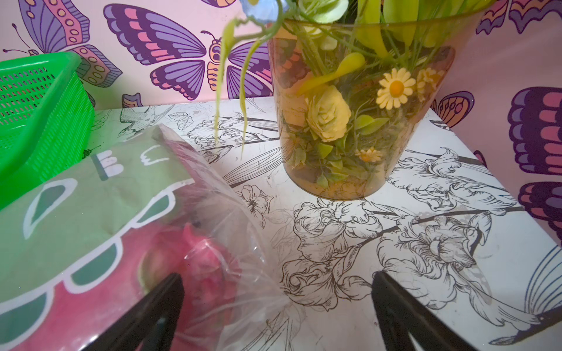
In order to align with the green basket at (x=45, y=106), should the arm translate left or right?
Answer:
left
Project the fingertip-to-green basket vector onto the approach axis: how long is it? Report lengths in mm. Leave out the unit.
Answer:
176
